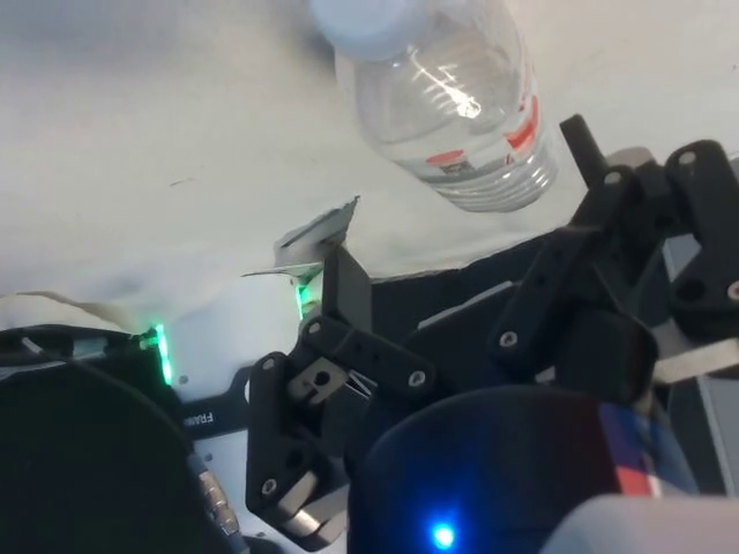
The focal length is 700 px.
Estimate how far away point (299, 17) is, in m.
0.258
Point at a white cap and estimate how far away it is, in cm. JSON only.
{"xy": [367, 29], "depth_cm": 18.6}
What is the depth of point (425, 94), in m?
0.218
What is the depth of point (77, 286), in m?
0.608
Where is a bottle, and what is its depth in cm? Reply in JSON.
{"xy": [434, 74], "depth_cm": 21.2}
